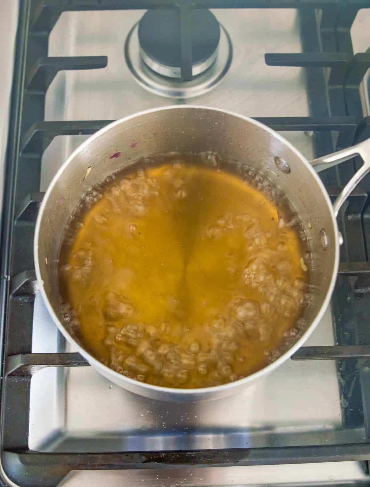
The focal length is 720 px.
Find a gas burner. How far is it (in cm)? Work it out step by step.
Location: (167, 58)
Endpoints: (124, 54), (232, 58)
Size in the image = √((232 - 124)² + (58 - 54)²) = 108 px
Real size ≈ 9.8 cm
Depth = focal length · real size / size in the image = 720 · 9.8 / 108 = 65.3 cm
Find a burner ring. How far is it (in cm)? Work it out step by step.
Location: (177, 83)
Endpoints: (128, 68), (227, 71)
Size in the image = √((227 - 128)² + (71 - 68)²) = 99 px
Real size ≈ 9.1 cm
Depth = focal length · real size / size in the image = 720 · 9.1 / 99 = 66.2 cm
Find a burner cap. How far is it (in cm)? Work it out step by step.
Location: (170, 41)
Endpoints: (138, 42), (218, 40)
Size in the image = √((218 - 138)² + (42 - 40)²) = 80 px
Real size ≈ 7.2 cm
Depth = focal length · real size / size in the image = 720 · 7.2 / 80 = 64.8 cm
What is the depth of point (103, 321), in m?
0.57
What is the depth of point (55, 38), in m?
0.67
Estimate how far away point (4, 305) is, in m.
0.57
